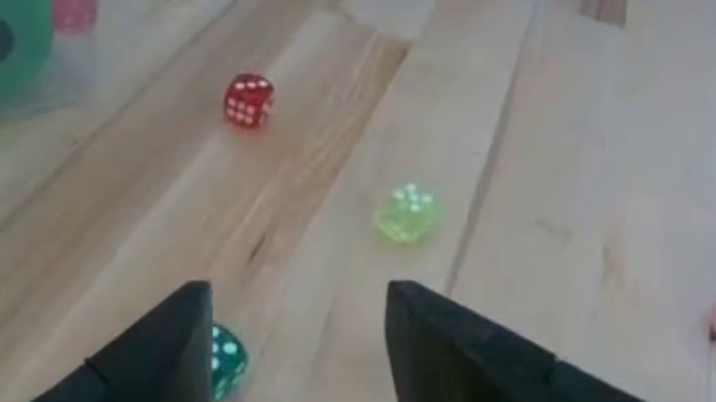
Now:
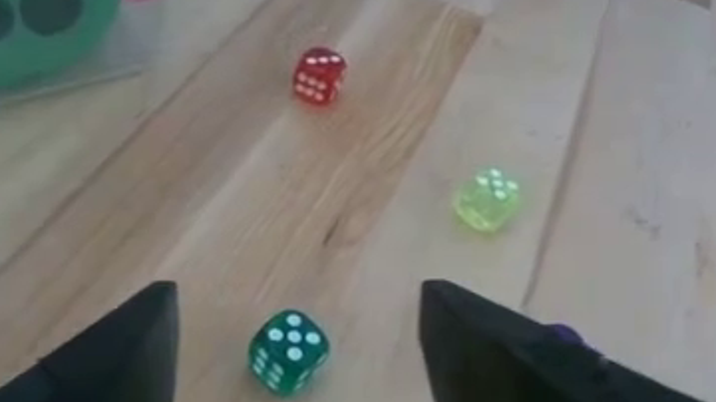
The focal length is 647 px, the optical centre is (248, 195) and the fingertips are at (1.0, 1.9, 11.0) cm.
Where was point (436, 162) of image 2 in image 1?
[360, 179]
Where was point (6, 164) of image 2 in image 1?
out of view
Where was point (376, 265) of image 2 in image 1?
[298, 279]
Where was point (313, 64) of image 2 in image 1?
[241, 89]
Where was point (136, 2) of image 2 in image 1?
[69, 35]
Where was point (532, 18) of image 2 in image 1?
[456, 42]
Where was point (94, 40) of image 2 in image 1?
[29, 71]
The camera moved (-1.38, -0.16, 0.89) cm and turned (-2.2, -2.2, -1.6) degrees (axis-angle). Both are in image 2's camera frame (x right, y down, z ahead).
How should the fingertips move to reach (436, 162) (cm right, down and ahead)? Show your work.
Match in image 1: (360, 179)
Lens distortion: small
Without the rotation = (360, 179) rotated by (2.2, 2.2, 1.6) degrees = (387, 157)
Disparity in x = 387 - 436 = -49 px
Pixels from centre = 387 - 248 = 139 px
Depth = (focal length * move right - pixels from centre * move ahead) / disparity = (647 * (-1.38) - 139 * 0.89) / (-49) = (-892.86 - 123.71) / (-49) = -1016.57 / (-49) = 20.7 cm
Right of the camera = (x - centre x) * depth / focal length = (436 - 248) * 20.7 / 647 = 6.0 cm
Down from the camera = (y - centre y) * depth / focal length = (162 - 195) * 20.7 / 647 = -1.1 cm
From the fingertips = (right, down, depth) - fingertips = (6.0, -1.1, 20.7) - (1.0, 1.9, 11.0) = (5.0, -3.0, 9.7) cm
Would the fingertips close on that exact spot? no
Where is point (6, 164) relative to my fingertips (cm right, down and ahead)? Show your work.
Match in image 1: out of view, so can't triangulate
Depth ~ 18.3 cm
Right of the camera = (x - centre x) * depth / focal length = (6 - 248) * 18.3 / 647 = -6.8 cm
Down from the camera = (y - centre y) * depth / focal length = (164 - 195) * 18.3 / 647 = -0.9 cm
From the fingertips = (right, down, depth) - fingertips = (-6.8, -0.9, 18.3) - (1.0, 1.9, 11.0) = (-7.8, -2.8, 7.3) cm
Would the fingertips close on that exact spot? no
